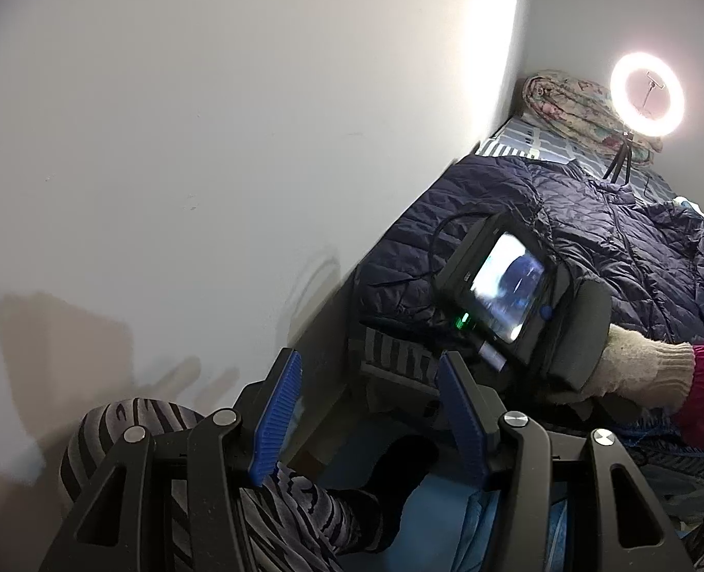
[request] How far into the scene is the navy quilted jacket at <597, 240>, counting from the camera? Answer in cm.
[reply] 42.5 centimetres
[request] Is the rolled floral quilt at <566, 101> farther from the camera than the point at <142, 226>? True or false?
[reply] True
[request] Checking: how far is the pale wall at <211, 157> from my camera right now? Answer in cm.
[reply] 17.0 centimetres
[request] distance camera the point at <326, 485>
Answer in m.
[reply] 0.453 metres
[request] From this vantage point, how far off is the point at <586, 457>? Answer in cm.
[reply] 5.5 centimetres
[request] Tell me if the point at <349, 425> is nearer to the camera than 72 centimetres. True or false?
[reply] True
